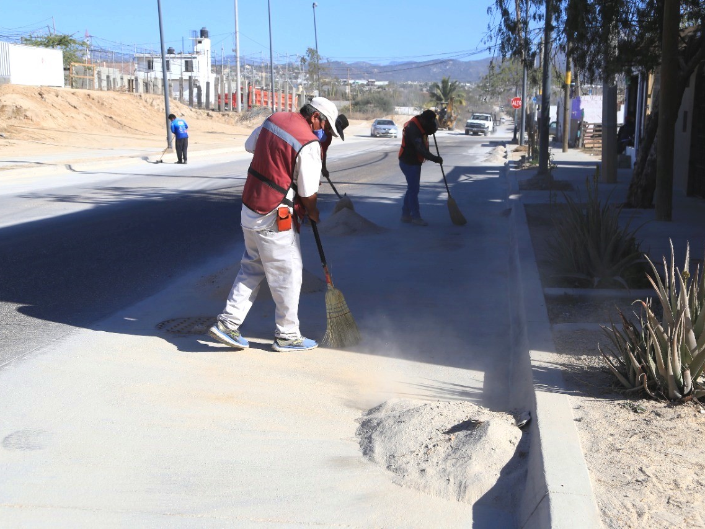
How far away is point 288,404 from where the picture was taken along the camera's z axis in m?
4.73

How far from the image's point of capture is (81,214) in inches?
495

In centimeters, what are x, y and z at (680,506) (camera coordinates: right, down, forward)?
(125, 93, 308)

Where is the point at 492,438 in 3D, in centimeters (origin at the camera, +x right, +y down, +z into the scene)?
(67, 84, 387)

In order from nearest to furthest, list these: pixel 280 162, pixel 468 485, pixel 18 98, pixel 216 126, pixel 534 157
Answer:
pixel 468 485 → pixel 280 162 → pixel 534 157 → pixel 18 98 → pixel 216 126

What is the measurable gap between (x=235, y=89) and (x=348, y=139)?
21.0 meters

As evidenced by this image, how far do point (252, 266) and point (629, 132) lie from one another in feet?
67.2

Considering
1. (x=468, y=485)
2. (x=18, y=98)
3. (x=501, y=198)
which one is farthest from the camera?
(x=18, y=98)

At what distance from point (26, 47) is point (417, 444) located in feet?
155

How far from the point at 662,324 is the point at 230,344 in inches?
111

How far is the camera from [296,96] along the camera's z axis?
74045 mm

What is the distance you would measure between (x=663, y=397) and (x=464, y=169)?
21312 millimetres

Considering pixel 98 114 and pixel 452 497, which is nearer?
pixel 452 497

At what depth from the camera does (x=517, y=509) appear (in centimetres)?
345

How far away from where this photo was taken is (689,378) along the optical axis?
409 cm

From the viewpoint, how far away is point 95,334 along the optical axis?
603cm

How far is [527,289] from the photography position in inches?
264

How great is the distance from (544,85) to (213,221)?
31.6ft

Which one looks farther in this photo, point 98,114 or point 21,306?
point 98,114

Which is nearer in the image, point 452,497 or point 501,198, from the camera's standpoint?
point 452,497

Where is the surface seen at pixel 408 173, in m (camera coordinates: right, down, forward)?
(0.81, -1.31, 11.67)

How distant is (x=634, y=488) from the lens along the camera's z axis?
323 cm

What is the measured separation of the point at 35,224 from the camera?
11406mm
